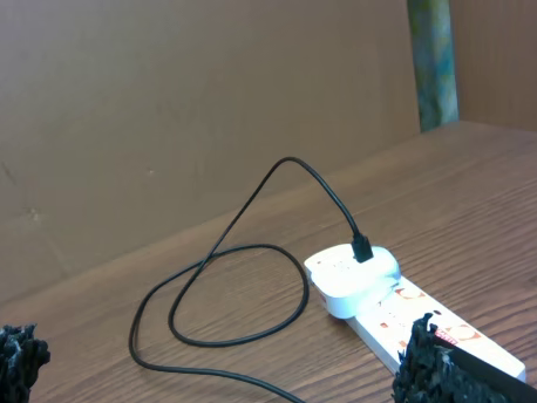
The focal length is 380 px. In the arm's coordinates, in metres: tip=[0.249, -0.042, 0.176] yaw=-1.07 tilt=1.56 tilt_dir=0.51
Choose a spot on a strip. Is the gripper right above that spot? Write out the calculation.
Strip: at (401, 307)
Going straight down, the gripper lands: below the picture
Gap right in the picture ≈ 0.093 m
Gap up in the picture ≈ 0.170 m
Picture right, in the arm's axes = (cos(yaw), sin(yaw)) = (cos(-1.07), sin(-1.07)) = (0.480, -0.877)
Picture up, in the arm's axes = (-sin(yaw), cos(yaw)) = (0.877, 0.480)
Move = gap right · picture right + gap up · picture up = 0.093 · (0.480, -0.877) + 0.170 · (0.877, 0.480) = (0.194, 0.000) m
New position = tip + move = (0.249, -0.042) + (0.194, 0.000) = (0.443, -0.042) m
Length of the move = √(0.194² + 0.000²) = 0.194 m
Lined up (within 0.02 m)? 0.194 ≥ 0.02, so no
